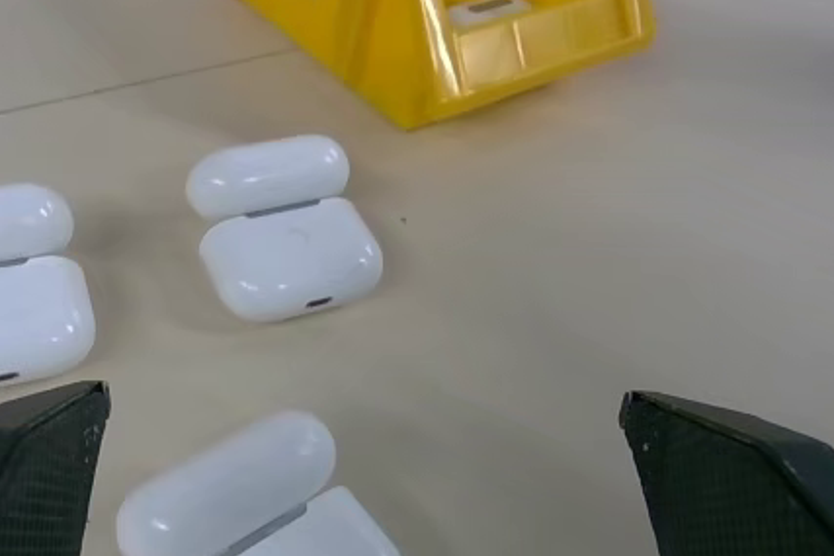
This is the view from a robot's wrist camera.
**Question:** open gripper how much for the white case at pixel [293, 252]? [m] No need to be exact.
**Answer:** 0.05 m

